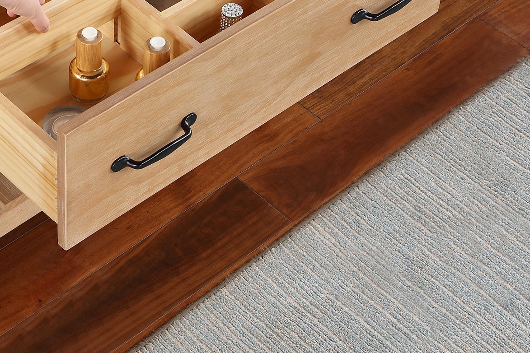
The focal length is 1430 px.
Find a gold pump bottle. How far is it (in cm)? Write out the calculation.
Pixel: (89, 67)
Endpoints: (88, 101), (90, 27)
Size in the image = √((90 − 88)² + (101 − 27)²) = 74 px
Actual size ≈ 9.7 cm
Distance = focal length × actual size / size in the image = 1430 × 9.7 / 74 = 187.4 cm
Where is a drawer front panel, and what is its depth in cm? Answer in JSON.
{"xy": [247, 76], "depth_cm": 183.6}
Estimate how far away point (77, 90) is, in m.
1.915
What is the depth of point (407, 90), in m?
2.693
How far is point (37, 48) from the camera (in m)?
1.864
